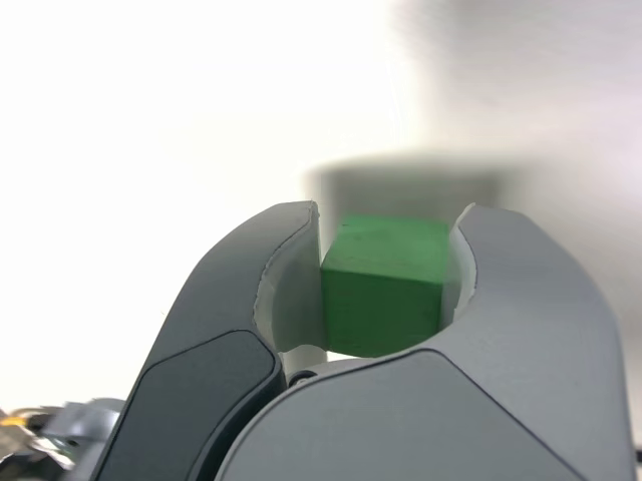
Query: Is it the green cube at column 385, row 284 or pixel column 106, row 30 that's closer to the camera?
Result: the green cube at column 385, row 284
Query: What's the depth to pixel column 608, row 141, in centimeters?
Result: 13.2 centimetres
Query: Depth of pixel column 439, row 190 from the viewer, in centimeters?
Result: 15.6 centimetres
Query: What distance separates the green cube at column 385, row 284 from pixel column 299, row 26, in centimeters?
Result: 9.1 centimetres
